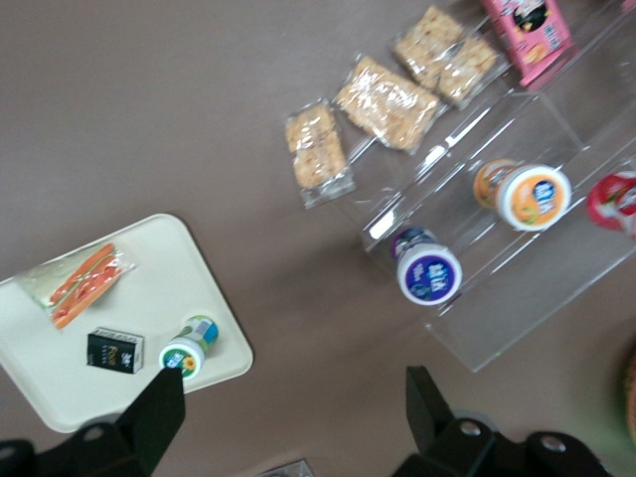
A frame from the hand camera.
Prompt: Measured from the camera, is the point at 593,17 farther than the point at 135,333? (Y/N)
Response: N

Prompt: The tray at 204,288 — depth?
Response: 54.6 cm

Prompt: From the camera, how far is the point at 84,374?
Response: 60.2 cm

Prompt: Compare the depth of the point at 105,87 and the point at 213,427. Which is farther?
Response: The point at 213,427

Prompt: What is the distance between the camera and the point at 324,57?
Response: 45.1 cm

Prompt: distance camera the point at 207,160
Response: 49.5 cm

